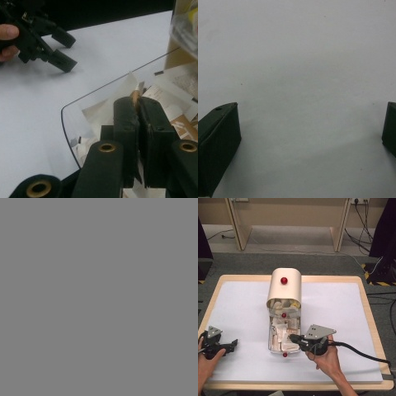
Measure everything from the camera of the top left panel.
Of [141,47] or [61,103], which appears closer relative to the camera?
[61,103]

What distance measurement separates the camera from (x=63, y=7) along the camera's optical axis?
0.494m

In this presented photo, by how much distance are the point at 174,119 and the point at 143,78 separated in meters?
0.056

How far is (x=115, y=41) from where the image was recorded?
41.2 centimetres

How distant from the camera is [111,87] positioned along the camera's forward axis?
199mm

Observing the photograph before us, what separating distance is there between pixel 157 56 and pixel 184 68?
0.546ft

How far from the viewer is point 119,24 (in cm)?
47.2

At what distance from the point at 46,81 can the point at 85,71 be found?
0.208 ft

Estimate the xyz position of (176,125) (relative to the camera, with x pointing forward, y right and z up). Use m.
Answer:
(0.160, 0.062, -0.021)

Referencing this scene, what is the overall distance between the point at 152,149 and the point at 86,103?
0.411 feet

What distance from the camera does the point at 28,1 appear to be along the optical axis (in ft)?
0.939

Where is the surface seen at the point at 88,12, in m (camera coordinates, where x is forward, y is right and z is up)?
(0.510, -0.025, 0.212)

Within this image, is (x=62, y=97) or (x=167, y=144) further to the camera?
(x=62, y=97)

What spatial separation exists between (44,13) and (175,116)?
0.309 metres

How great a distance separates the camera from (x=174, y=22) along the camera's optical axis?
7.18 inches

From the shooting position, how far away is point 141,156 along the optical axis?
86 mm

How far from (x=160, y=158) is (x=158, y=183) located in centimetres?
1.0

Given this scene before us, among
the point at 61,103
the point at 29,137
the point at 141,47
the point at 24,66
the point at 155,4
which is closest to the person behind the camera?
the point at 29,137

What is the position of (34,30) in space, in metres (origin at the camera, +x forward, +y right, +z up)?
(0.312, -0.094, 0.101)

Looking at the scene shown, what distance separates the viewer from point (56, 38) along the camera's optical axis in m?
0.388

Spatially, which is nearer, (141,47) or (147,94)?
(147,94)

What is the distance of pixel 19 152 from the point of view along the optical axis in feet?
0.760

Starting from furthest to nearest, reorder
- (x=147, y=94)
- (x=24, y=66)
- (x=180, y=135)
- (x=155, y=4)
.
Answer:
(x=155, y=4), (x=24, y=66), (x=147, y=94), (x=180, y=135)
